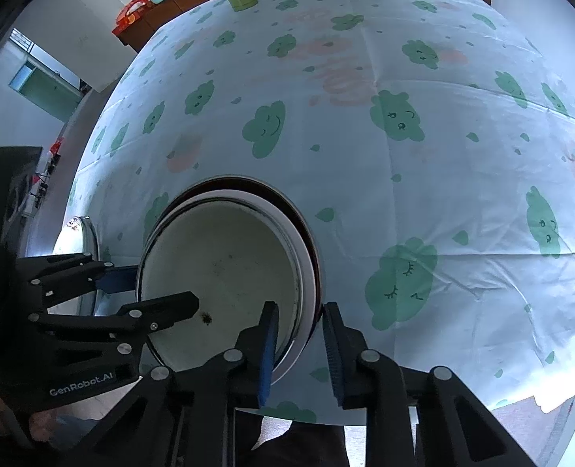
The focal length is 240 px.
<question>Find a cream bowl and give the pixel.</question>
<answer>x=224, y=275</answer>
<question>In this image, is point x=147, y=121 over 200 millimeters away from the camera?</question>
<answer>Yep.</answer>
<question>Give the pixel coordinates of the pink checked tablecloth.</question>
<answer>Pink checked tablecloth not found.</answer>
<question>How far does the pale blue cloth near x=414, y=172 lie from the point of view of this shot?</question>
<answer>Roughly 172 millimeters.</answer>
